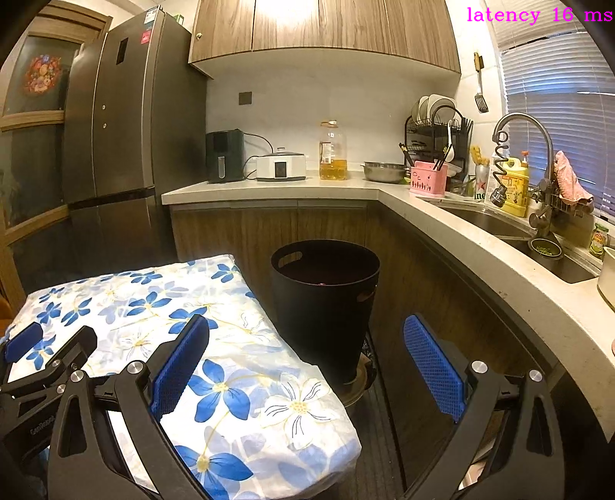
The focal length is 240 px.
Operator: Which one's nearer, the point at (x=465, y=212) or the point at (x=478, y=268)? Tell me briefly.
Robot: It's the point at (x=478, y=268).
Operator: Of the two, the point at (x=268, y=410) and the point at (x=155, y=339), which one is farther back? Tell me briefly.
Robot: I think the point at (x=155, y=339).
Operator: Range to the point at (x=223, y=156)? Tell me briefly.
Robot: 115.4 centimeters or so.
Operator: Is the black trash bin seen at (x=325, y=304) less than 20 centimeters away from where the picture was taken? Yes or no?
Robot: No.
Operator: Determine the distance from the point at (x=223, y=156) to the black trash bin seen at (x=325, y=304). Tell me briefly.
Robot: The distance is about 108.3 centimeters.
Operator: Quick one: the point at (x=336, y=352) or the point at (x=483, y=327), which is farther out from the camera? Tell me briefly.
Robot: My answer is the point at (x=336, y=352).
